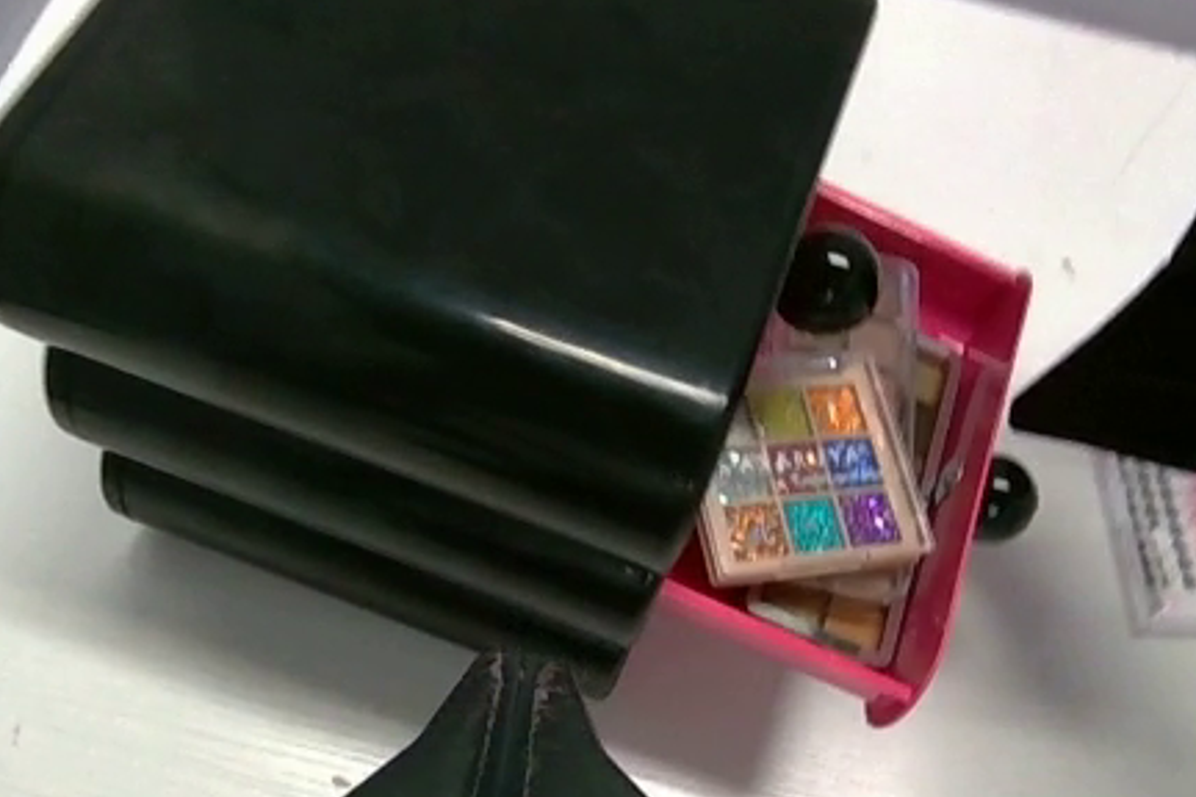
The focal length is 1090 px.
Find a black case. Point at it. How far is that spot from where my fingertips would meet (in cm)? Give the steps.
Where the fingertips would meet: pixel (523, 684), depth ≈ 14.9 cm
Black case: pixel (422, 178), depth ≈ 26.5 cm
Ahead = object depth − fingertip depth = 26.5 − 14.9 = 11.6 cm
Right of the fingertips ≈ -2.9 cm
Down from the fingertips ≈ -11.0 cm
Distance = √(ahead² + right² + down²) = √(11.6² + (-2.9)² + (-11.0)²) = 16.2 cm
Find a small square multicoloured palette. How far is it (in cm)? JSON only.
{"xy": [809, 496], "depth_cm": 33.5}
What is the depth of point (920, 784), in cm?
40.7
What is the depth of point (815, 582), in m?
0.341
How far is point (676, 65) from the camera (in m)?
0.288
